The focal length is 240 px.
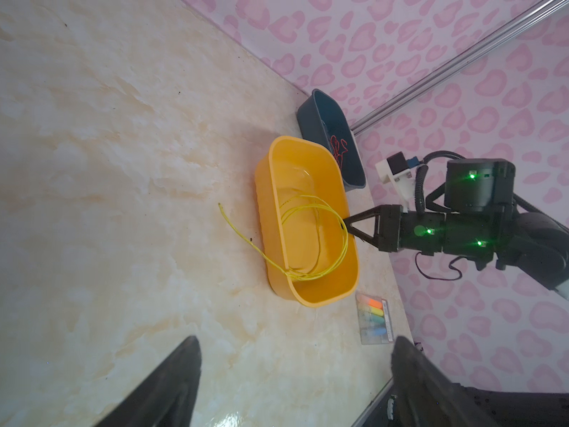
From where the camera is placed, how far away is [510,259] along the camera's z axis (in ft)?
0.90

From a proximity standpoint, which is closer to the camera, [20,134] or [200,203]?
[20,134]

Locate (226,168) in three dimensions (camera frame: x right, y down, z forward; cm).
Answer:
(-9.0, -6.6, 37.8)

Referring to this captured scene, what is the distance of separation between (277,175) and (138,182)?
22.3 centimetres

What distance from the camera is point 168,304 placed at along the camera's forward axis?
0.26 metres

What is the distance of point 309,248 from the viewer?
44.1 cm

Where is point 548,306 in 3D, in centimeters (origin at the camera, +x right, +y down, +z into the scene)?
(65.5, 21.4, 56.4)

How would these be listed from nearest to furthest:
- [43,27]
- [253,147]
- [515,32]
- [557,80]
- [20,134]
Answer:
[20,134]
[43,27]
[253,147]
[557,80]
[515,32]

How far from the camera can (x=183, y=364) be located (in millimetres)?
82

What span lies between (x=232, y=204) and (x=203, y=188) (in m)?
0.05

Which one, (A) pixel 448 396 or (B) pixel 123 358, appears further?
(B) pixel 123 358

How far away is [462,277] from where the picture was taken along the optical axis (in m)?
0.68

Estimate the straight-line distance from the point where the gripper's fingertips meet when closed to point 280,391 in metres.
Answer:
0.29

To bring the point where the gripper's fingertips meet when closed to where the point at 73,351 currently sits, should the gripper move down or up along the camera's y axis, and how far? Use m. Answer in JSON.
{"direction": "down", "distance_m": 0.053}

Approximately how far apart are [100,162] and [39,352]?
0.16 m

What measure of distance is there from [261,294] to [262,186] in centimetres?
14.7

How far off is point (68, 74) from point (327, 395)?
0.52m

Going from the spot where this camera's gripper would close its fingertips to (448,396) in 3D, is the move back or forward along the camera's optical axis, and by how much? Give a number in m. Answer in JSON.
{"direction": "back", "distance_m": 0.033}

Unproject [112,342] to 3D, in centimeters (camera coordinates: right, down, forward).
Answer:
(-15.2, 10.6, 21.8)

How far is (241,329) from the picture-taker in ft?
1.02

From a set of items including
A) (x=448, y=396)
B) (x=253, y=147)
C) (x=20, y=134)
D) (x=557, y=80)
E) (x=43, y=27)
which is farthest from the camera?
(x=557, y=80)

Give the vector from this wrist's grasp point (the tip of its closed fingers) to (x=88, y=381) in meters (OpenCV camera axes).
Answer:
(-0.161, 0.076, 0.106)

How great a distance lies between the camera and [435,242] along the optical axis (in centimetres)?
32.9

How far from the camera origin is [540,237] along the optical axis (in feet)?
0.85

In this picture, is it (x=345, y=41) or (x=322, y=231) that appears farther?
(x=345, y=41)

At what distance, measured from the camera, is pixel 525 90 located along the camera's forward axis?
618 mm

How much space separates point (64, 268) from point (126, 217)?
0.06m
